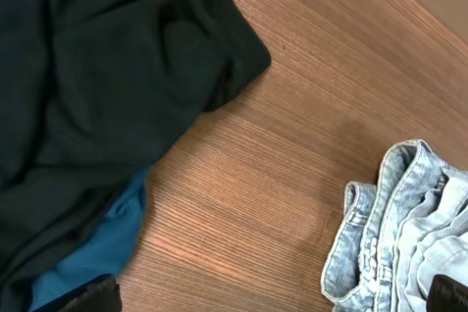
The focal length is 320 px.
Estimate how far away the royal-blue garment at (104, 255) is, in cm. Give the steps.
Actual size ≈ 3.2 cm
Endpoints: (89, 240), (121, 271)
Apparent size = √((121 - 89)² + (271 - 240)²) = 45 px
Depth = focal length × actual size / apparent size = 320 × 3.2 / 45 = 22.8 cm
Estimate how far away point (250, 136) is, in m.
0.296
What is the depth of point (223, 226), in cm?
28.1
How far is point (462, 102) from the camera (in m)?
0.404
